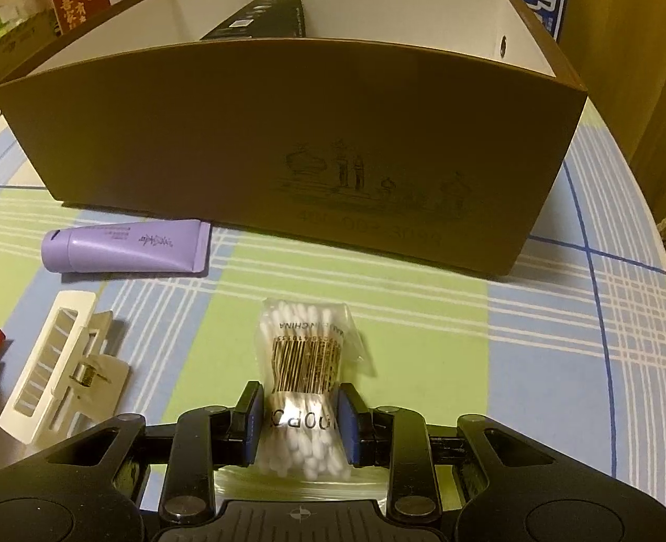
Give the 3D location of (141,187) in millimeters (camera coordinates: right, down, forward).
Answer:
(-120, -55, 224)

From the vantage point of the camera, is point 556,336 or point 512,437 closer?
point 512,437

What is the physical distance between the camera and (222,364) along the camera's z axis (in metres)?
0.18

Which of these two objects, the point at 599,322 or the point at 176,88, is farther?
the point at 599,322

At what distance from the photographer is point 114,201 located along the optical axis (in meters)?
0.24

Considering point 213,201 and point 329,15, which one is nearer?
point 213,201

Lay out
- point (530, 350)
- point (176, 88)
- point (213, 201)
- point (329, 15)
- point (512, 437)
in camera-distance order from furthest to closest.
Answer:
1. point (329, 15)
2. point (213, 201)
3. point (530, 350)
4. point (176, 88)
5. point (512, 437)

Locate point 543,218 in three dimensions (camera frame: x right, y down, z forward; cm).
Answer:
(14.3, -3.7, 23.8)

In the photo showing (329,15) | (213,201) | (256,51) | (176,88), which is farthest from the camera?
(329,15)

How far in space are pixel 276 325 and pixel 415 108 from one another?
0.10m

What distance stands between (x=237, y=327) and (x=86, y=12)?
1.958ft

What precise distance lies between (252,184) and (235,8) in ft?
0.89

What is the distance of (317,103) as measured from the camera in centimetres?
15.1

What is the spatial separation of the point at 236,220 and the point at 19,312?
16.5 cm

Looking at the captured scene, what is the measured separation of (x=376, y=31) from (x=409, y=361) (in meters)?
0.31

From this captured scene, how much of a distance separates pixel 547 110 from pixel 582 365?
131mm

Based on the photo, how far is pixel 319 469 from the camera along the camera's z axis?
12.0cm

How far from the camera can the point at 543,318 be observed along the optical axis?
0.635 feet

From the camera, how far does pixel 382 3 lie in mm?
303

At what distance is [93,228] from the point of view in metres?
0.21

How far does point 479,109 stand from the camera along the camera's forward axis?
0.13 meters

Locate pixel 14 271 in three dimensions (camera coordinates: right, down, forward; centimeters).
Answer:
(-23.9, -0.4, 22.5)

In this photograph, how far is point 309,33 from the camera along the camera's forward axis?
34.6cm
